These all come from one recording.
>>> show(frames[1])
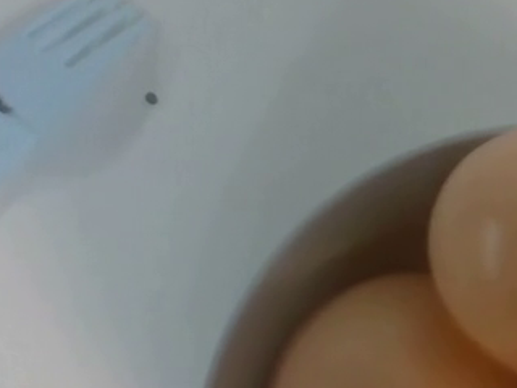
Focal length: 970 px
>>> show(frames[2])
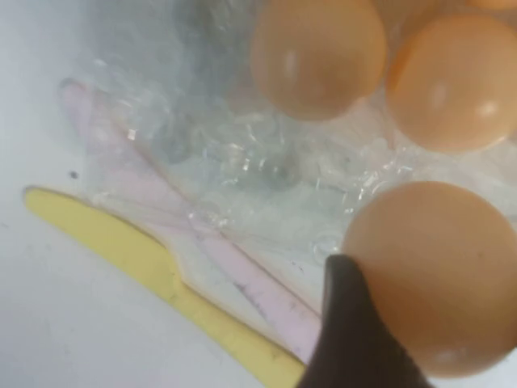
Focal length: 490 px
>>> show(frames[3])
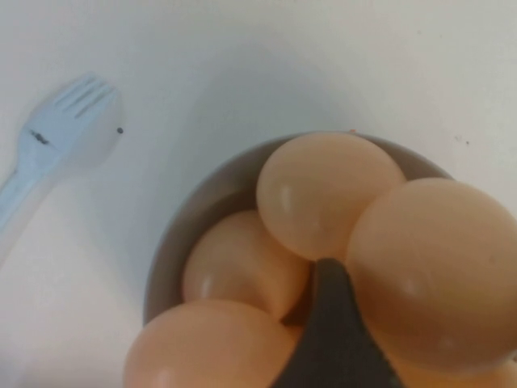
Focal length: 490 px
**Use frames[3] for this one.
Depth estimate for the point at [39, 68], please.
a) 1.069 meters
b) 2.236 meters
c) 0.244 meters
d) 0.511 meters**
c)

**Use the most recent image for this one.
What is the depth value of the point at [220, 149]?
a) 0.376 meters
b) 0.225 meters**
b)

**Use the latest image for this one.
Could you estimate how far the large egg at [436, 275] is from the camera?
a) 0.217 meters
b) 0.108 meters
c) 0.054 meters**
b)

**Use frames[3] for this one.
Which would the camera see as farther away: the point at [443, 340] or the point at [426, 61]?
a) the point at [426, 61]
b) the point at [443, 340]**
a)

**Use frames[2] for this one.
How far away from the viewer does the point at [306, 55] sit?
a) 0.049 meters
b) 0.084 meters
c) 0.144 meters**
c)

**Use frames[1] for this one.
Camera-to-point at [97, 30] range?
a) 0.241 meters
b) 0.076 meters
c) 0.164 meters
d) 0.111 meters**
a)

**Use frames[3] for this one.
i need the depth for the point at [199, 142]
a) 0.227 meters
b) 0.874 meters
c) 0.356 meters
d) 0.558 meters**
a)

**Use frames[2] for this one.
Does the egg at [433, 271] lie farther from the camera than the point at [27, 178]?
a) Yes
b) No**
b)

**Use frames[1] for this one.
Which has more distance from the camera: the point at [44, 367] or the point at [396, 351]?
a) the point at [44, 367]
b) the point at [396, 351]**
a)

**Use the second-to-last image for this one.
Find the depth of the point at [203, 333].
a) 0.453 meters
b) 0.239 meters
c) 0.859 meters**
b)

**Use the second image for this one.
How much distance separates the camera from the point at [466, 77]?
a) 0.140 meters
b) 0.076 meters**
a)

